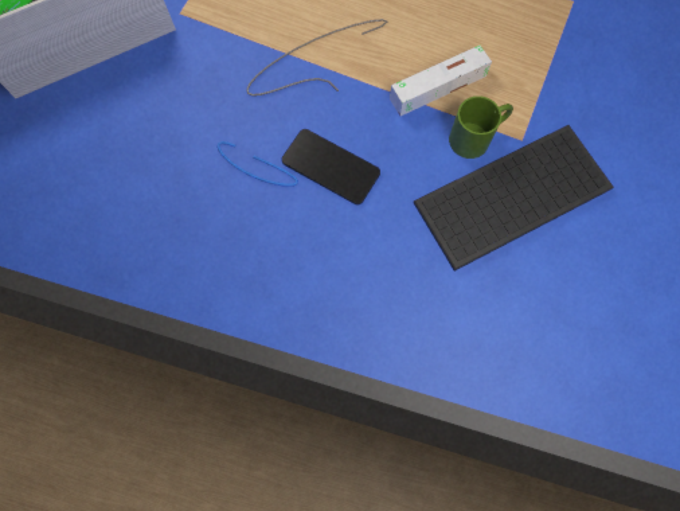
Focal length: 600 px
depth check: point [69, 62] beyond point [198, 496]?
No.
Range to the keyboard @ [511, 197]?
Approx. 961 mm.
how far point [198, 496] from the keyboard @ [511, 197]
Approx. 1055 mm.
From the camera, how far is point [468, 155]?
Approx. 984 mm.
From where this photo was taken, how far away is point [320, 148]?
Approx. 995 mm.
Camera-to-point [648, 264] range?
Approx. 942 mm.
